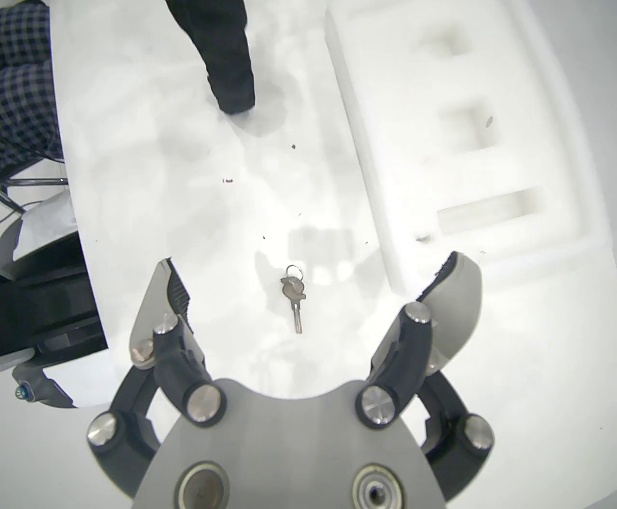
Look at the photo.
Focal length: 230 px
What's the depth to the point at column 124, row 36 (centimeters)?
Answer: About 28.2 cm
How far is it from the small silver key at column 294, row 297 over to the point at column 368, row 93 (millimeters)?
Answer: About 219 mm
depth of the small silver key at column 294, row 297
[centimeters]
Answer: About 25.2 cm
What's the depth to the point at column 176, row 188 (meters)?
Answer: About 0.270 m
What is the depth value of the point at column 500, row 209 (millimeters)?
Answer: About 209 mm
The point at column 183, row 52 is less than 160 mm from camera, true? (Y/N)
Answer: N
